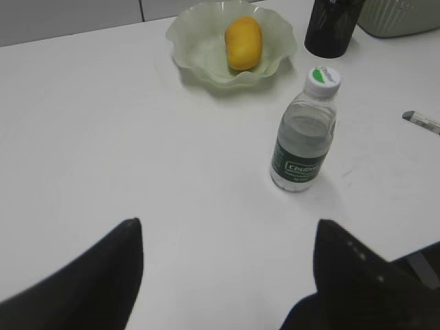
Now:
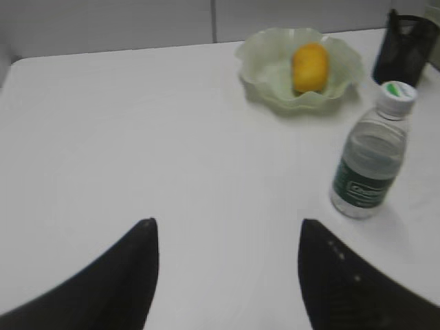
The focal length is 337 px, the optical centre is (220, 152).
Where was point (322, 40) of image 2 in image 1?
[254, 12]
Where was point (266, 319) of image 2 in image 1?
[221, 305]
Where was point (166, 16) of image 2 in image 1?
out of view
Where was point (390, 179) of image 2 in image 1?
[323, 155]
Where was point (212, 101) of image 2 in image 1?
[147, 88]
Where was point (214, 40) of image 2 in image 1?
[143, 19]
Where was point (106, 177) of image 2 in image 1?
[42, 186]
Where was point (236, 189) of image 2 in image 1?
[181, 180]
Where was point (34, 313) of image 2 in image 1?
on the gripper
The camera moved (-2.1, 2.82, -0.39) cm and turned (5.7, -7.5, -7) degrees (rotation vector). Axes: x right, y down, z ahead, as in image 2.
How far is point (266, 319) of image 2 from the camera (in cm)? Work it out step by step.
In image 1: (221, 305)
Lens distortion: small
Corrected for the turn = (221, 305) rotated by (-5.7, 7.5, 7) degrees = (245, 350)
Shift in y = 350 - 319 = 31 px
Pixels from centre = 350 - 152 = 198 px
Depth = (focal length * move down - pixels from centre * move ahead) / shift = (337 * 2.82 - 198 * (-0.39)) / 31 = (950.34 - (-77.22)) / 31 = 1027.56 / 31 = 33.1 cm
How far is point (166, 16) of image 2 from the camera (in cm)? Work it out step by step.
In image 1: out of view, so can't triangulate
Estimated depth ~ 64.6 cm
